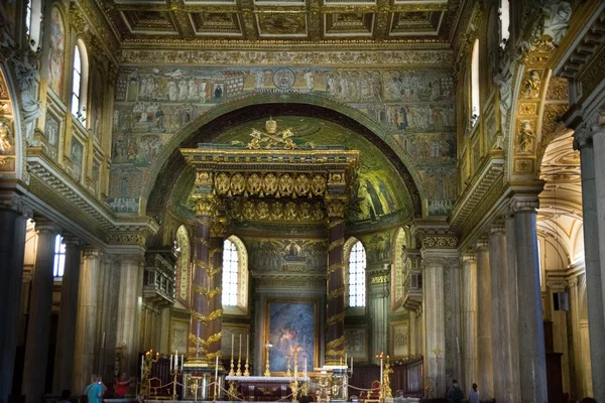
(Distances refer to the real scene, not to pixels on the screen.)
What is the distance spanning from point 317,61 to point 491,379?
40.1ft

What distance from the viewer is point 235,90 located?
2881 centimetres

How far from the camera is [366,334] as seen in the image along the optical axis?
36.1 m

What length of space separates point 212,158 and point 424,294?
8.48 meters

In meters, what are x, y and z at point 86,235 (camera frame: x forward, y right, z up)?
(25.69, -6.68, -1.04)

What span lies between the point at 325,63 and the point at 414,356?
36.9 feet

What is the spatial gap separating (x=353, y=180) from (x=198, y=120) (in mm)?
5863

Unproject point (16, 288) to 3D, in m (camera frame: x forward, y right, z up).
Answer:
(20.06, -6.90, -2.10)

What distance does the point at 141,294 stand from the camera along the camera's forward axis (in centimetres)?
2834

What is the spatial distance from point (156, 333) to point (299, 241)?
363 inches

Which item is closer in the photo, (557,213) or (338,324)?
(338,324)

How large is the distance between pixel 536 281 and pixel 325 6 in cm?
1169

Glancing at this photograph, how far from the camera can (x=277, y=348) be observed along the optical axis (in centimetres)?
3712

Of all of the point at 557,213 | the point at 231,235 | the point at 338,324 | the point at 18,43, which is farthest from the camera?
the point at 231,235

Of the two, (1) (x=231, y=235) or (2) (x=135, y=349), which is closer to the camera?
(2) (x=135, y=349)

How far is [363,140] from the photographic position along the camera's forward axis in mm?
30141

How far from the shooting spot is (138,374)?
28.0m

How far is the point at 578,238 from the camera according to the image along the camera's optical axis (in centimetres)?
3180

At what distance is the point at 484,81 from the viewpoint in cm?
2292

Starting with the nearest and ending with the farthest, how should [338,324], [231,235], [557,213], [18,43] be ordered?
[18,43], [338,324], [557,213], [231,235]

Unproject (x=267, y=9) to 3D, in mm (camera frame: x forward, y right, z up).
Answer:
(26375, -1103, 6092)

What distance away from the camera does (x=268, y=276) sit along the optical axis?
125ft

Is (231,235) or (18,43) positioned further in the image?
(231,235)
